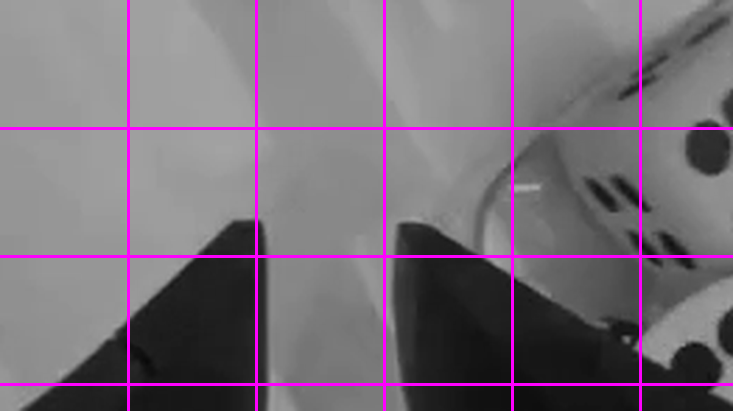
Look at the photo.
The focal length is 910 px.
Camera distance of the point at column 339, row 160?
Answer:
Around 38 cm.
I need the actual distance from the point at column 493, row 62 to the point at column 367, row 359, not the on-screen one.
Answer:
Around 13 cm.
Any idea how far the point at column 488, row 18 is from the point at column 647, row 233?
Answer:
Around 11 cm.
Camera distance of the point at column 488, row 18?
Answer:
Around 39 cm.
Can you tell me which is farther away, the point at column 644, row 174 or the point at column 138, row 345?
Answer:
The point at column 644, row 174.
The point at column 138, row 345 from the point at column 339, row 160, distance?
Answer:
Around 31 cm.
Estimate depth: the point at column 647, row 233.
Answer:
Around 35 cm.
